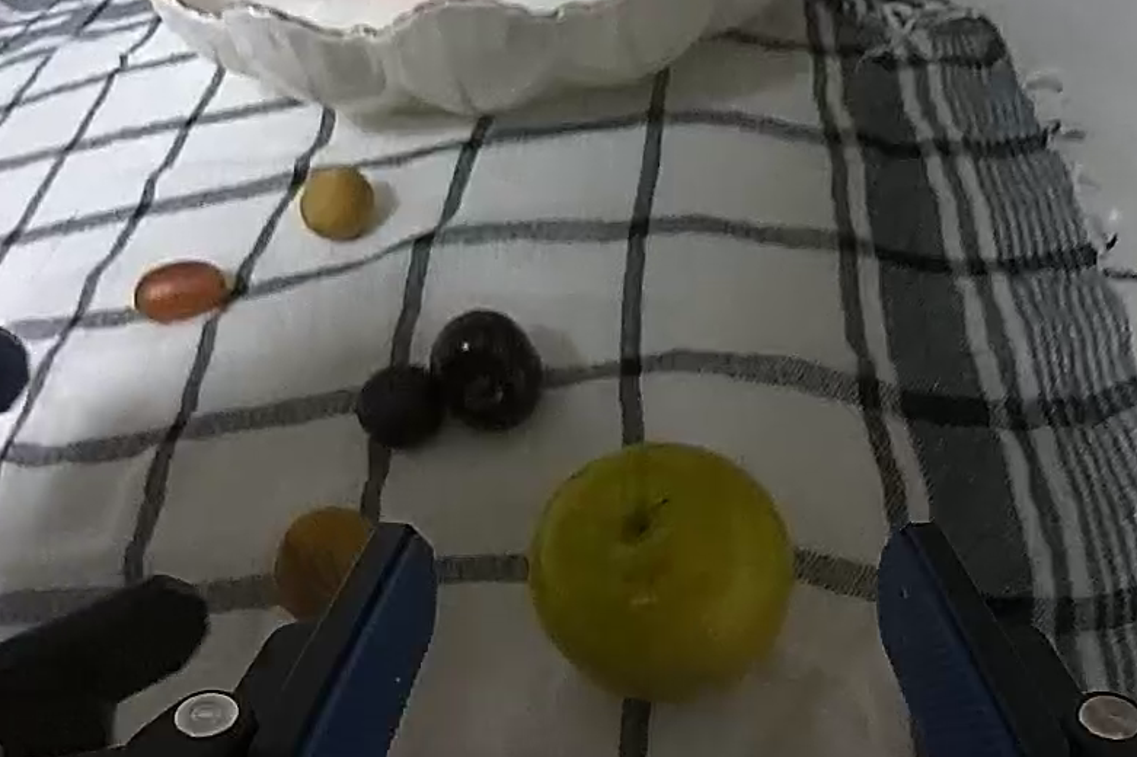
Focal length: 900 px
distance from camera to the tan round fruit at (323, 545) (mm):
168
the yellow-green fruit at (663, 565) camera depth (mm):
143
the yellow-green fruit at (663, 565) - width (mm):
46
